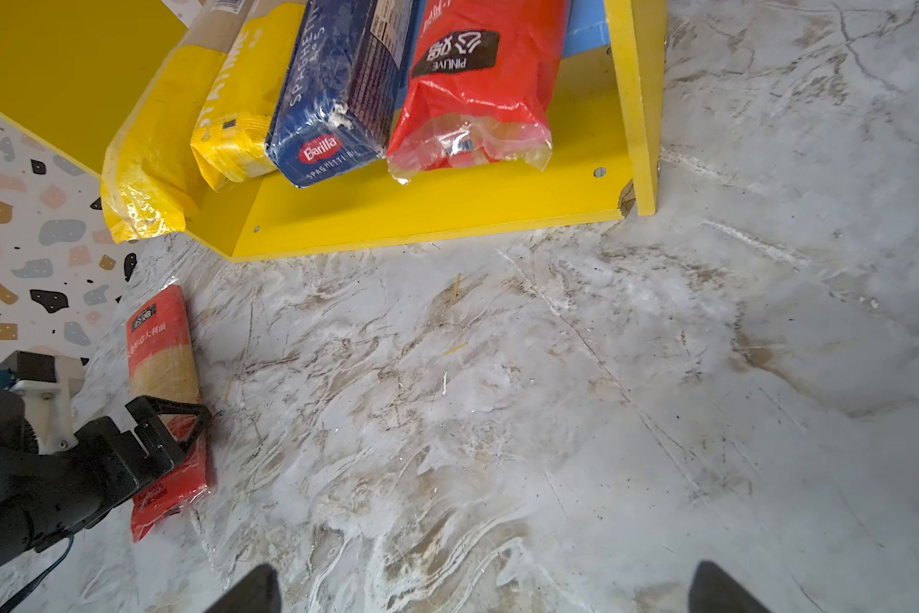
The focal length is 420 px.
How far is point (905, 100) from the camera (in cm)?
26.6
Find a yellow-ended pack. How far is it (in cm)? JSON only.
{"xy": [153, 177], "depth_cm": 28.7}
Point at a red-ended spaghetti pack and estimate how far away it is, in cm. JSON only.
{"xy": [492, 30], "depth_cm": 17.7}
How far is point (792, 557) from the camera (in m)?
0.21
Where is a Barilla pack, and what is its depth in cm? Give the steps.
Location: (331, 123)
Edge pixels: (290, 64), (396, 92)
Size in pixels = √((396 − 290)² + (92 − 64)²) = 110 px
Physical size ≈ 5.9 cm
Distance = focal length × physical size / size in pixels = 420 × 5.9 / 110 = 22.5 cm
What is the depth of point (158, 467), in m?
0.37
